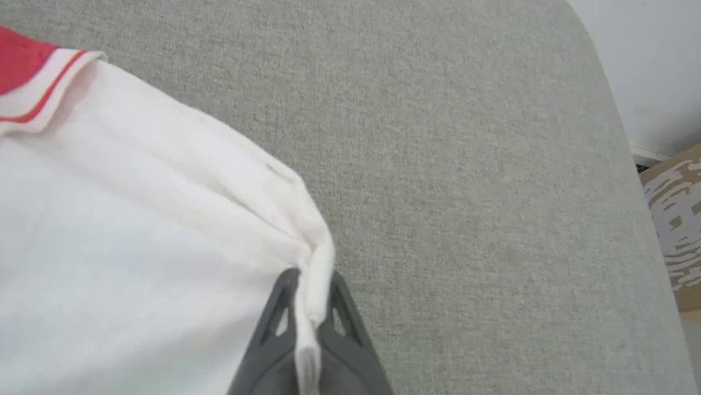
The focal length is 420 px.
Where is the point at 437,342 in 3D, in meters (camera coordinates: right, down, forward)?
(0.033, 0.055, 0.162)

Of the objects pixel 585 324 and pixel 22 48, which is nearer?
pixel 22 48

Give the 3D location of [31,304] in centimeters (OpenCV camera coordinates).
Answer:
(-7.9, 2.6, 9.6)

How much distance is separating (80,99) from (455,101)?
16.8cm

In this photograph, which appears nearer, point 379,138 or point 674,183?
point 379,138

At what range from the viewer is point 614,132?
0.952 feet

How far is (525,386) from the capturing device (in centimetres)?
17.1

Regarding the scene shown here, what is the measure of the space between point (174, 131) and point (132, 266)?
0.046m

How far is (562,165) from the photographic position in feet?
0.787

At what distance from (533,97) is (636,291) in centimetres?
11.8

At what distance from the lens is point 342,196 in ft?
0.556

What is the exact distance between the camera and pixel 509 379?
0.556 ft

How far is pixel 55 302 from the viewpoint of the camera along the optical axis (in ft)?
0.321

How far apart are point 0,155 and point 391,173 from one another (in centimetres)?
13.6

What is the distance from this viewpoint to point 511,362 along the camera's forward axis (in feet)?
0.566

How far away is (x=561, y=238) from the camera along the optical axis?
0.214 m

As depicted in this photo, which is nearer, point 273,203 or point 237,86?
point 273,203
